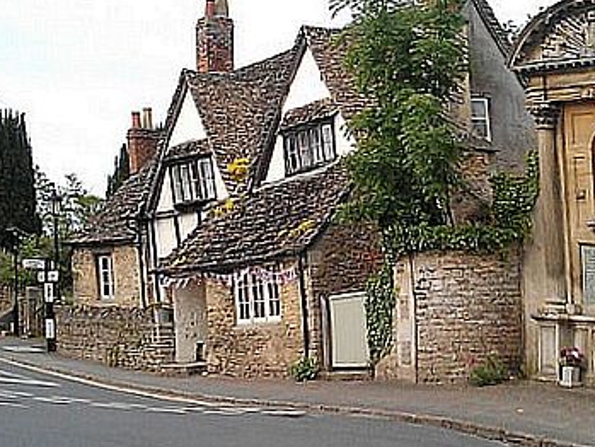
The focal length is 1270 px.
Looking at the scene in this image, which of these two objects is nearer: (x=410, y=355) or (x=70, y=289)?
(x=410, y=355)

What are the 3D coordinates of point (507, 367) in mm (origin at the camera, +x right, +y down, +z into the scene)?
(3114, 2139, 18829)

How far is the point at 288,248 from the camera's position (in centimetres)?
2222

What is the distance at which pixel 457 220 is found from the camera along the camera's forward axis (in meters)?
19.7

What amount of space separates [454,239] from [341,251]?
368 centimetres

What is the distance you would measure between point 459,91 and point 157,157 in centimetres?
1258

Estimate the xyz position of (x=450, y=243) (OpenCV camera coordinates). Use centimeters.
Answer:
(229, 29, 1891)

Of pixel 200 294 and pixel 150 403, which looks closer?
pixel 150 403

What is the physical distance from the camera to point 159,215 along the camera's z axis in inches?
1206

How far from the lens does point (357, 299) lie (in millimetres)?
21173

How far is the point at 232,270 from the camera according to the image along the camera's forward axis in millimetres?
23651

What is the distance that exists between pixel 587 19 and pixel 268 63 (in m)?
15.4

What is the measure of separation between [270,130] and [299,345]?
655cm

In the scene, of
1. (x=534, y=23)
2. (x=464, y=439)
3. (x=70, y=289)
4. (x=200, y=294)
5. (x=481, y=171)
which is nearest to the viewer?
(x=464, y=439)

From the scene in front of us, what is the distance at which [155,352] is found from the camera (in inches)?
1009

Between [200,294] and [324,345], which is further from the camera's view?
[200,294]

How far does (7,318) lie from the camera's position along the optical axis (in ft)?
126

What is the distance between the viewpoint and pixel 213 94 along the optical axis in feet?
98.1

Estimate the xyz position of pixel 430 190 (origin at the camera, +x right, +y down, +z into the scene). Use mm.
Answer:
(1980, -495, 18842)

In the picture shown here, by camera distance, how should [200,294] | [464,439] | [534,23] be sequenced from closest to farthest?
[464,439] < [534,23] < [200,294]

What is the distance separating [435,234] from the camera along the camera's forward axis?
19.0 m

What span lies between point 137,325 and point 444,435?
41.3 ft

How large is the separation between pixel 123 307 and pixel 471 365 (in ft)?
35.7
